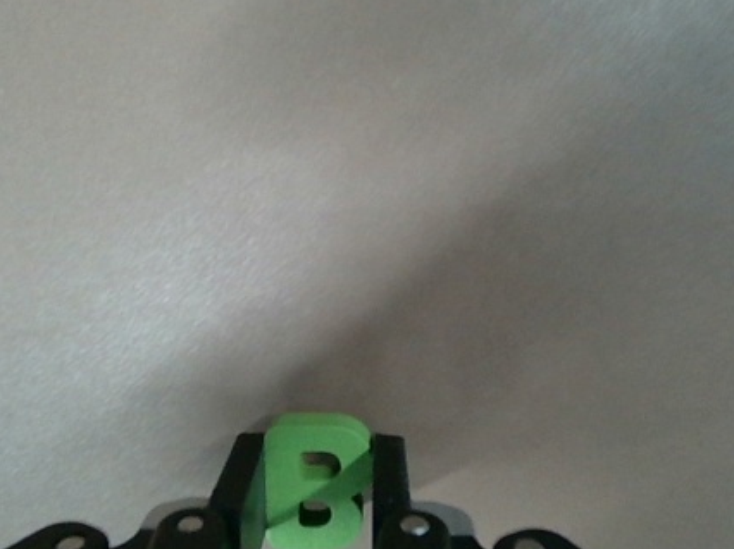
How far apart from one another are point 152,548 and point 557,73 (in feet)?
0.420

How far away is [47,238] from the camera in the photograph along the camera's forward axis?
0.526 feet

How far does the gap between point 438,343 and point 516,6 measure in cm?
8.1

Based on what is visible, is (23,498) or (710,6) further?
(23,498)

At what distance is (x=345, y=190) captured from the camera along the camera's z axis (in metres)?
0.157

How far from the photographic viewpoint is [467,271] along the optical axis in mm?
160

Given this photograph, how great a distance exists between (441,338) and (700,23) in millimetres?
94

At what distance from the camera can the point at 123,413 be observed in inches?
6.59

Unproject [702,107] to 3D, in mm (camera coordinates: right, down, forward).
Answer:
(78, -39, 153)

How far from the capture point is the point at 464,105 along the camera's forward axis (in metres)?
0.154

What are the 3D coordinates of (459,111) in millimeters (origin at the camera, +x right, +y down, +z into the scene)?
(21, -38, 154)

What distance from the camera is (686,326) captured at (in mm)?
162

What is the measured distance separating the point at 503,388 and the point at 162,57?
0.372 ft

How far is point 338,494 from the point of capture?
0.515 ft

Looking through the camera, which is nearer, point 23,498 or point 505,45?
point 505,45

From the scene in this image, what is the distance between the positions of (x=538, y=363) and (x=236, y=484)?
0.076 m

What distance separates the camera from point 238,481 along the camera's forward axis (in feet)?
0.450

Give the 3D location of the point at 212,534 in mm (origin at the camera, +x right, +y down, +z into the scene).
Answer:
(-26, 44, 116)

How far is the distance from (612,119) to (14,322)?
152mm

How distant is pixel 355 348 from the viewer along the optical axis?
0.164 metres
